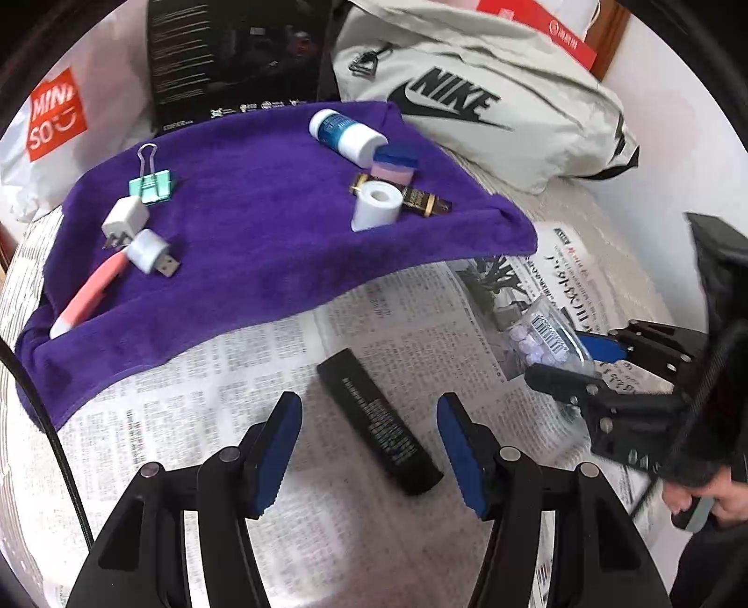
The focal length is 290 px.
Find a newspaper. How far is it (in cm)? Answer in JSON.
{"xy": [341, 537], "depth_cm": 10.3}
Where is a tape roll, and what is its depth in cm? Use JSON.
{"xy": [377, 201], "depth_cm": 16.2}
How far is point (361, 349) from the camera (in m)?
0.152
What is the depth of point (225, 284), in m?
0.118
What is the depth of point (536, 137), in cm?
21.6
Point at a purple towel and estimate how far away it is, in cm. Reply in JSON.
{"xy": [255, 220], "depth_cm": 17.7}
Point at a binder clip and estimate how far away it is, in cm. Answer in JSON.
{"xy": [154, 186], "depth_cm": 16.4}
